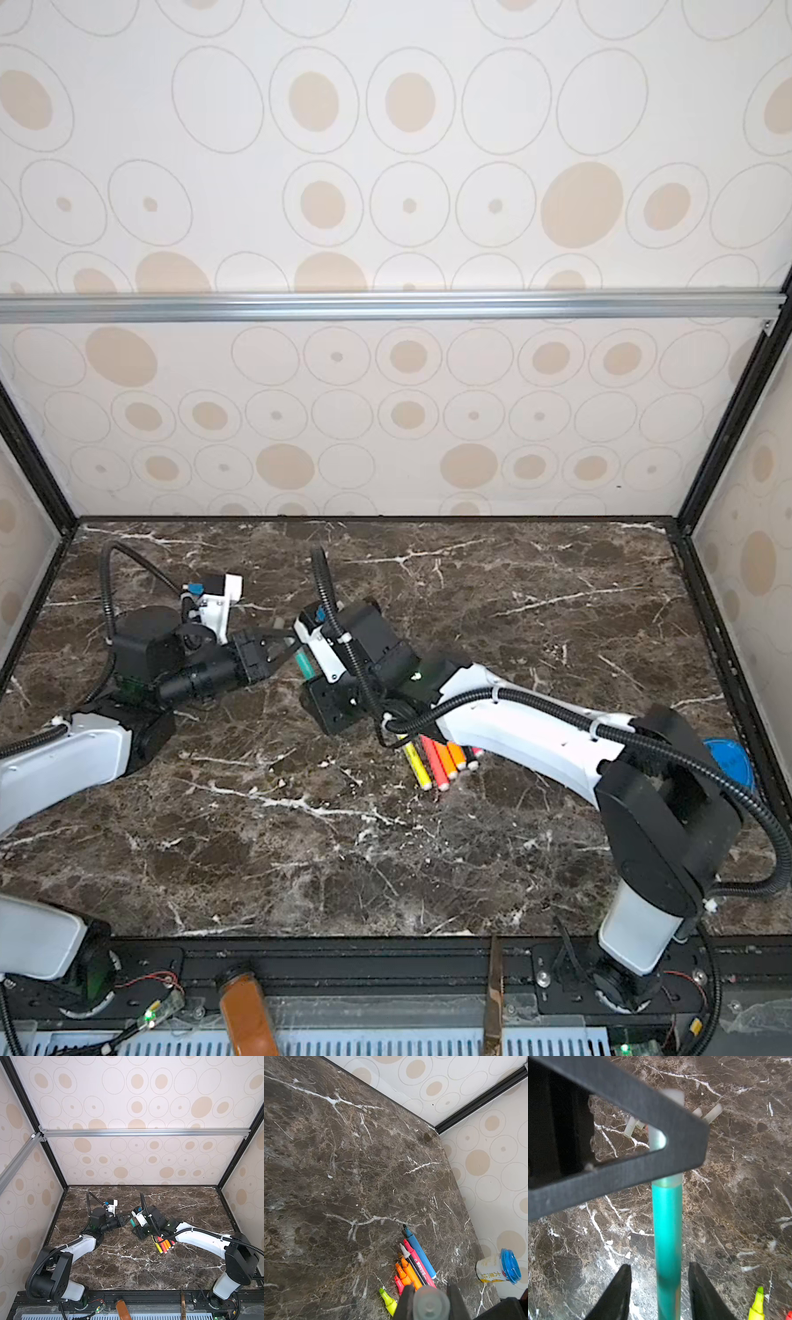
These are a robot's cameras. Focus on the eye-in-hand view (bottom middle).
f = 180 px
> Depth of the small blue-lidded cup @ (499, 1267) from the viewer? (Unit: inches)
19.2 in
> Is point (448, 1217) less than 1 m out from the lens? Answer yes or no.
yes
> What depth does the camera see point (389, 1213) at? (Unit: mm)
363 mm
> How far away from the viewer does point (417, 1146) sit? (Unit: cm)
57.2 cm
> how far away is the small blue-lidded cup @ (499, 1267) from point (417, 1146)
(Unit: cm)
41.8 cm
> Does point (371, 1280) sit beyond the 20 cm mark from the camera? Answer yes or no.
yes
